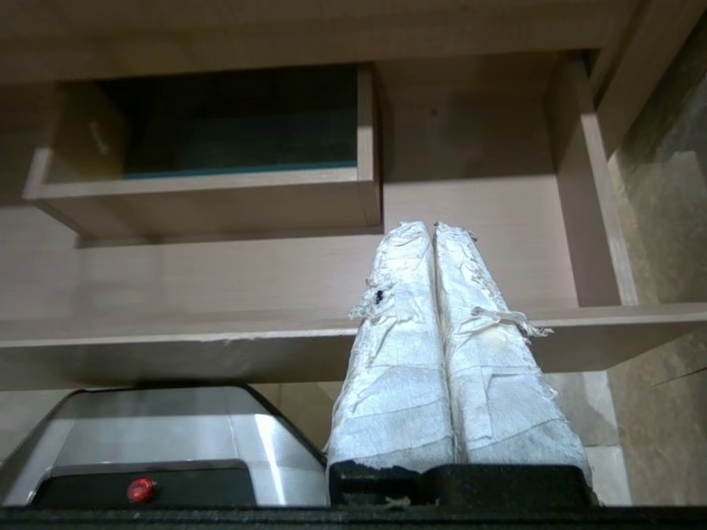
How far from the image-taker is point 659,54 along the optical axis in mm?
477

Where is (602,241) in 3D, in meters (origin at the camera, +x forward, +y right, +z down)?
(0.463, 0.257, -0.025)

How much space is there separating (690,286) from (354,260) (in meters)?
0.39

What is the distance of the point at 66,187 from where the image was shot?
1.813 ft

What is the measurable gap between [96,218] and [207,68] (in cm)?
23.4

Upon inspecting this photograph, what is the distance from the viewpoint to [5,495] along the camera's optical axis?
560 millimetres

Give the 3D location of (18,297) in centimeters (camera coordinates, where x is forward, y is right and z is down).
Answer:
(63.4, -43.1, 4.2)

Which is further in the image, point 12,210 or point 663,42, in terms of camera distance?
point 12,210

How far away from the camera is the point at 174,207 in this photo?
0.57 m

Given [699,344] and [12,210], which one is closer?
[699,344]

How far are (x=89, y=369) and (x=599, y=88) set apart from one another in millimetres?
643

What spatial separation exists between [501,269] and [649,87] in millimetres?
274

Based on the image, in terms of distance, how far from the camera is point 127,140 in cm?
72.7

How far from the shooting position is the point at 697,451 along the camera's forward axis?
49.5 centimetres

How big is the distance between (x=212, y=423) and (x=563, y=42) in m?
0.57

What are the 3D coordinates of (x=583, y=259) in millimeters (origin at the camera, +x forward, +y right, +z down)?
(514, 263, -7)

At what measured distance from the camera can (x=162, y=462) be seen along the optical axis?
0.54 meters

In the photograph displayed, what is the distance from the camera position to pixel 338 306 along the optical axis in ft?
1.88

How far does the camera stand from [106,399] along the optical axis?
1.890 ft

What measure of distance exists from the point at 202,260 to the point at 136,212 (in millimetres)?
95
